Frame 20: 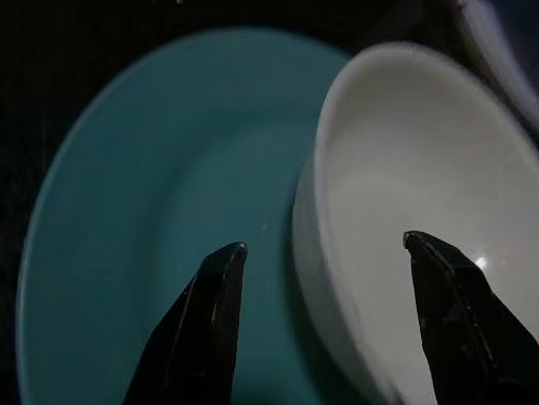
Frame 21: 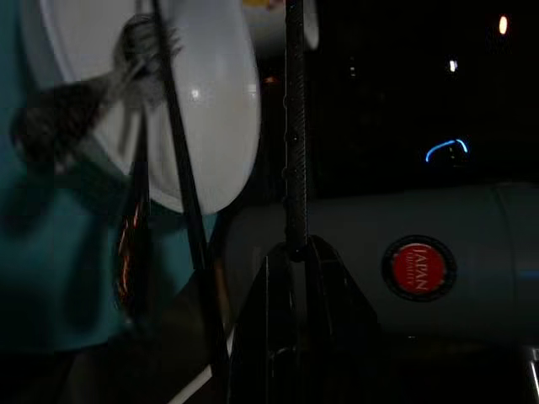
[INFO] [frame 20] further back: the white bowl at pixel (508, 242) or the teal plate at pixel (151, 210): The white bowl.
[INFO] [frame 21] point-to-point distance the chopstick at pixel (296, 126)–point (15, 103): 10.1 cm.
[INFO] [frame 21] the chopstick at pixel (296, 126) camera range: 9.6 cm.
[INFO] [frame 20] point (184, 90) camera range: 16.9 cm.
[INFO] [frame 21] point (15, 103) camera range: 12.1 cm.
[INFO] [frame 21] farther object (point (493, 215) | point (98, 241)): Point (493, 215).
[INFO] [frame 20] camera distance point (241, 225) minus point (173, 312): 9.5 cm.
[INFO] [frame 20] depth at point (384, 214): 20.4 cm.
